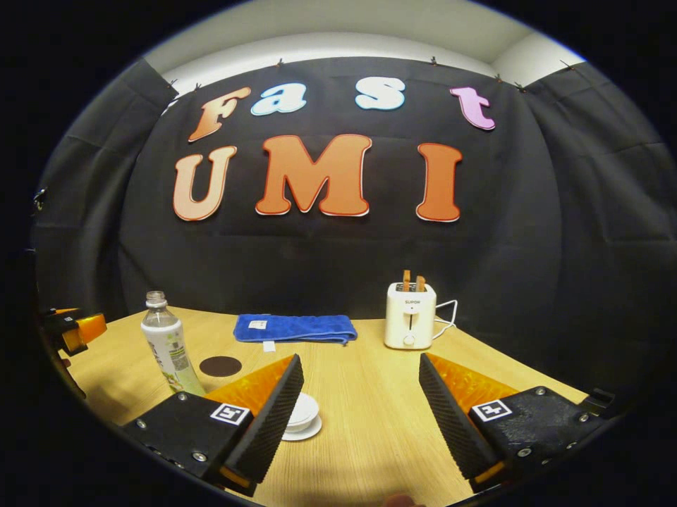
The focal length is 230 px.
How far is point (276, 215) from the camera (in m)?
0.68
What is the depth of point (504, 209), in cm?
73.7
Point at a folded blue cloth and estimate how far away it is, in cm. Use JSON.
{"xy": [295, 328], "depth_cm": 58.3}
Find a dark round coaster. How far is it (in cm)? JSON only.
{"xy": [220, 366], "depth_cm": 35.1}
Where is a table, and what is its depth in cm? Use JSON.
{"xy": [362, 394], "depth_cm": 31.7}
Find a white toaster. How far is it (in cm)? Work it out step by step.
Location: (410, 317)
Opposite edges: (385, 315), (435, 317)
Size in the image = √((435 − 385)² + (317 − 315)²) = 50 px
Physical size ≈ 12.3 cm
Distance = focal length × physical size / size in the image = 230 × 12.3 / 50 = 56.6 cm
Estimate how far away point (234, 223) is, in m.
0.67
